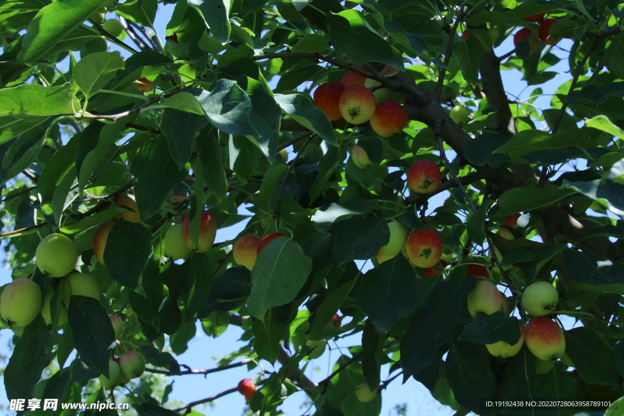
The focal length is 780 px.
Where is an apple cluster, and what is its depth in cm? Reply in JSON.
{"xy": [360, 103], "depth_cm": 71.0}
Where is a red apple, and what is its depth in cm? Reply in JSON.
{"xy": [102, 240], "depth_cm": 68.7}
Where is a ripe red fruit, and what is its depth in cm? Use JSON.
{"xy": [203, 232], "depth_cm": 73.4}
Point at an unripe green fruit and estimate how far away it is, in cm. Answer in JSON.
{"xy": [56, 256], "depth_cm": 63.2}
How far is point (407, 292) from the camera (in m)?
0.642
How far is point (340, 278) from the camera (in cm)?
70.7
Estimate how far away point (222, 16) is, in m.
0.568
